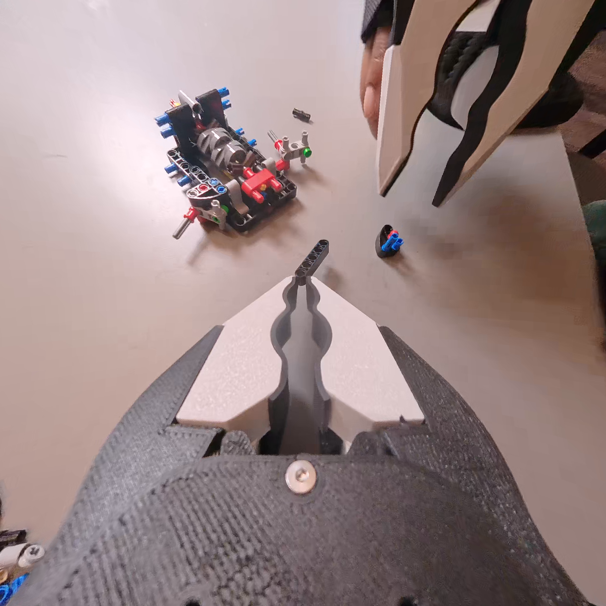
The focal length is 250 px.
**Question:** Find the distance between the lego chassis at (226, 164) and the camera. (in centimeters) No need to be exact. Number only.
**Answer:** 17

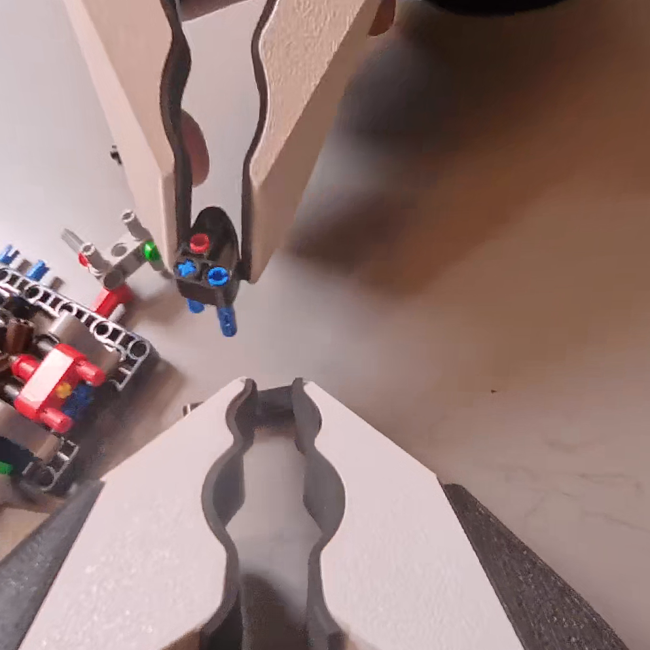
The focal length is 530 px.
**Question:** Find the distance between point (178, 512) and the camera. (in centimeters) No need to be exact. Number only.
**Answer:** 8

